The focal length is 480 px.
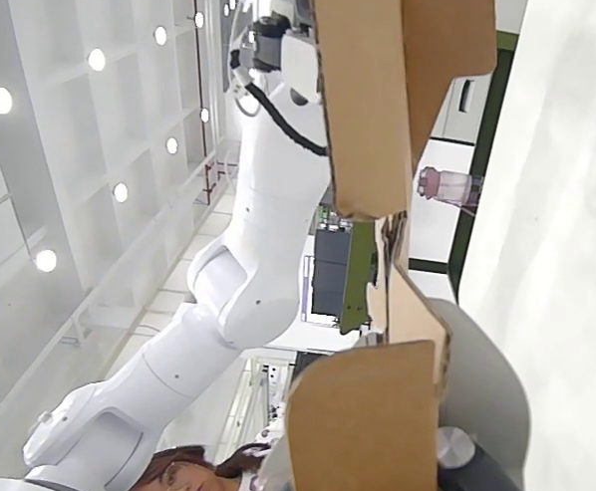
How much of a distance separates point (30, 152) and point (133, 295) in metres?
2.082

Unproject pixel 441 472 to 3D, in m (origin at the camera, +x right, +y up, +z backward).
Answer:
(0.025, -0.041, -0.079)

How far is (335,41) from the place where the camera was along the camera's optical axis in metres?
0.091

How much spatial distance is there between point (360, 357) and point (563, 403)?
34.4 cm

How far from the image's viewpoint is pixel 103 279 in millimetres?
6049

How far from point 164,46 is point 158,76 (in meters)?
0.368

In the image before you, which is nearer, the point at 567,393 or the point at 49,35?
the point at 567,393

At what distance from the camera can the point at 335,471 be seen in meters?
0.070

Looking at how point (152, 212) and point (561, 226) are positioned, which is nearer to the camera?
point (561, 226)

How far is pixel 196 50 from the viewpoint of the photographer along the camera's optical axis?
23.179 feet

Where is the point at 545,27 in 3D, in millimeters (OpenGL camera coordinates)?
(237, 217, -453)

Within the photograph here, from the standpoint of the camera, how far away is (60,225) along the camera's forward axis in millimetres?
5355

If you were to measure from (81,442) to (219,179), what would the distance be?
6.979 meters

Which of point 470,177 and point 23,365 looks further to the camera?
point 23,365

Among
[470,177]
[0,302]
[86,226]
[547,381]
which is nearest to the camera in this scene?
[547,381]

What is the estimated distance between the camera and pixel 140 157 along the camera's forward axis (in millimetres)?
6512

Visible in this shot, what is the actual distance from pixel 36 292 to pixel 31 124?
5.220 ft

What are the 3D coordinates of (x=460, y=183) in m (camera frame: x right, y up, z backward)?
(0.360, 0.146, -1.053)

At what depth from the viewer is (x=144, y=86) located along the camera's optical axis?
6.392 meters

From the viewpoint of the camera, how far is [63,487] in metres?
0.527

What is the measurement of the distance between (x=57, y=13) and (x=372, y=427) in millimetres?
5915

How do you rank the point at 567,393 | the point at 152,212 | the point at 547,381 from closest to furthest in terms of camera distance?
the point at 567,393
the point at 547,381
the point at 152,212

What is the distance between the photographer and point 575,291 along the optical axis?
33.4cm
